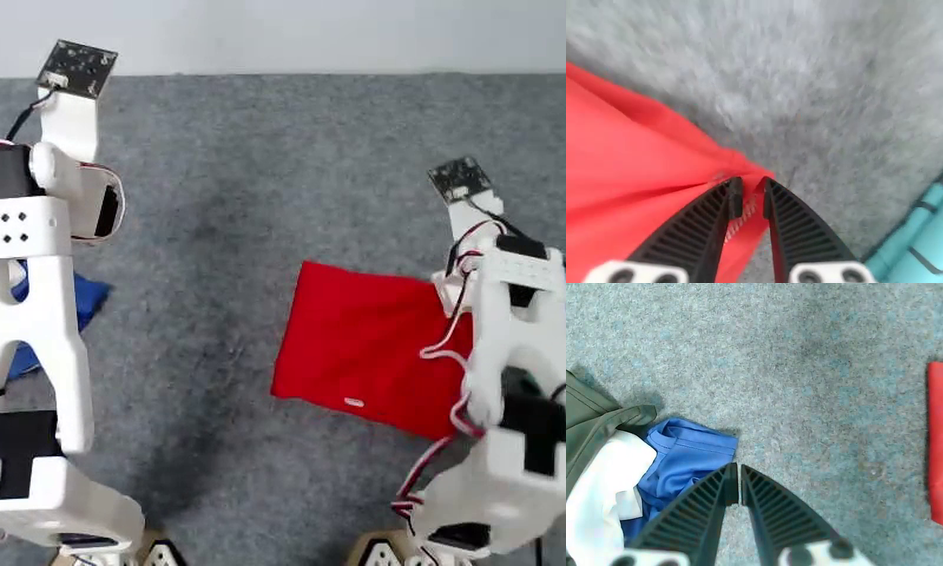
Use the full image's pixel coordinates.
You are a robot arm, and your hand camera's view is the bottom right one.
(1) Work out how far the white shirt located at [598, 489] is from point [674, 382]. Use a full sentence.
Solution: From the white shirt located at [598, 489] to point [674, 382] it is 4.7 inches.
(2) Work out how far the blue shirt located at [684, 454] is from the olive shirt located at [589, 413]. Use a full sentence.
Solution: From the blue shirt located at [684, 454] to the olive shirt located at [589, 413] it is 4.2 inches.
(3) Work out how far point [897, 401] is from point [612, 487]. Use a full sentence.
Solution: From point [897, 401] to point [612, 487] it is 10.7 inches.
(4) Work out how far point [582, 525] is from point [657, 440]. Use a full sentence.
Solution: From point [582, 525] to point [657, 440] it is 3.4 inches.
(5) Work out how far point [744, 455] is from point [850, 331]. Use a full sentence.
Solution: From point [744, 455] to point [850, 331] it is 6.2 inches.
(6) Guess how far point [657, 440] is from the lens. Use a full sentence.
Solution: Point [657, 440] sits 9.6 inches from the camera.
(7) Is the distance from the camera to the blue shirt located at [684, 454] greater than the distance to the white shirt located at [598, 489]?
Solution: yep
